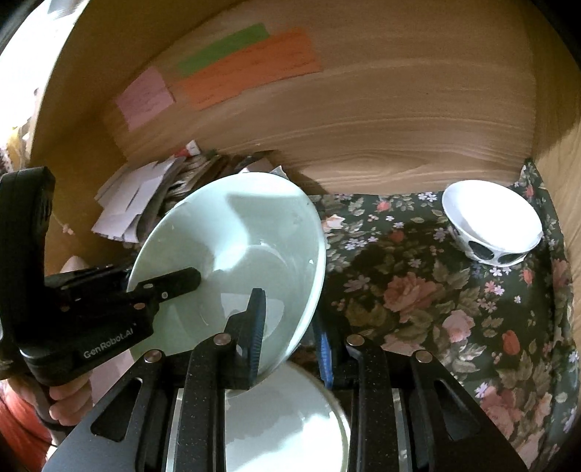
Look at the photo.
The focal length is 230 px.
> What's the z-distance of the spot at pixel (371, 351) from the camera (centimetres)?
6.8 cm
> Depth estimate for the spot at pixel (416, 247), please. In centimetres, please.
25.2 cm
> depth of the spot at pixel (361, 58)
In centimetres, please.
20.1 cm
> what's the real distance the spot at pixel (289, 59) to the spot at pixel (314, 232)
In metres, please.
0.247 m
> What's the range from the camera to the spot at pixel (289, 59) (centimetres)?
22.5 cm
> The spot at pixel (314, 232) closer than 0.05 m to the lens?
no
